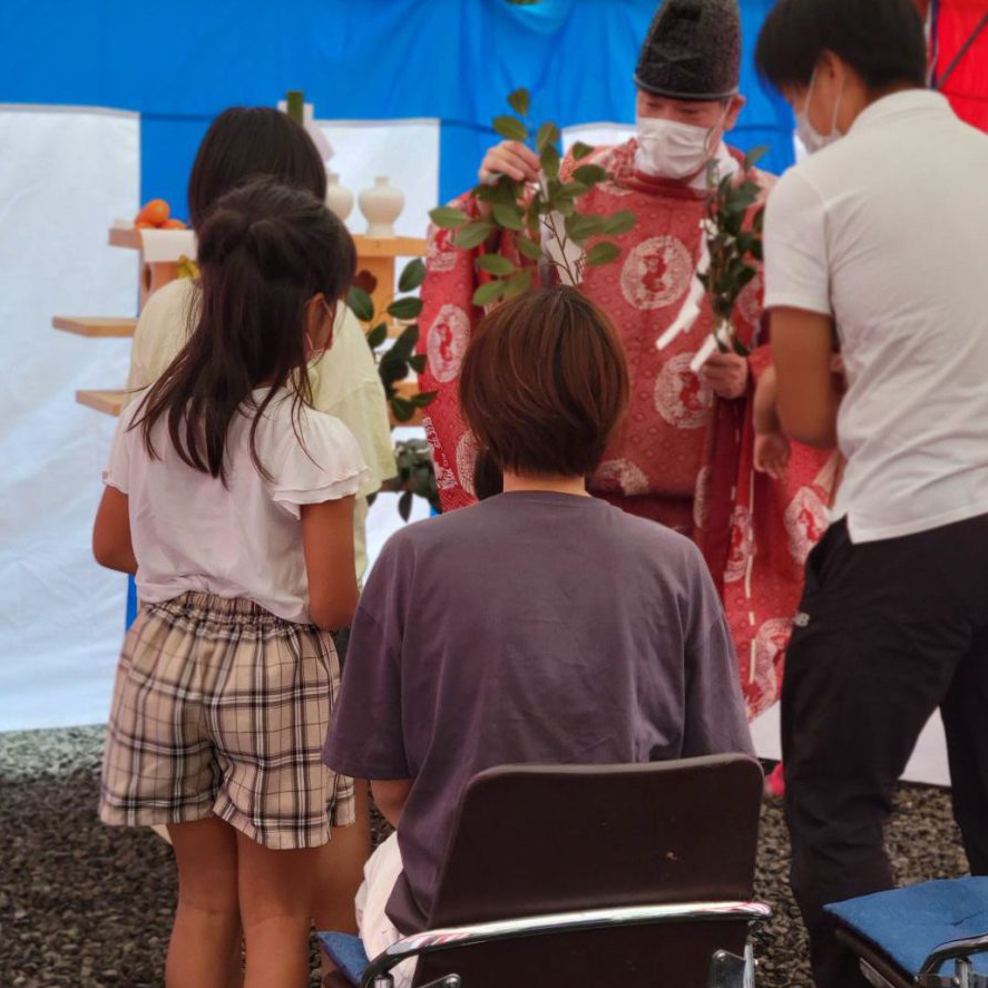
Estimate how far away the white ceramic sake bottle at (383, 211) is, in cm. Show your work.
Endpoints: (380, 176), (380, 237)
Actual size: about 13.6 cm
Apparent size = 237 - 176 = 61 px
Focal length: about 1570 px
Distance from the camera = focal length * actual size / apparent size = 1570 * 13.6 / 61 = 350.0 cm
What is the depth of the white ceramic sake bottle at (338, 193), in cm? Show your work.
Endpoints: (329, 170), (345, 222)
Actual size: about 11.4 cm
Apparent size = sqrt((345 - 329)^2 + (222 - 170)^2) = 54 px
Distance from the camera = focal length * actual size / apparent size = 1570 * 11.4 / 54 = 331.4 cm
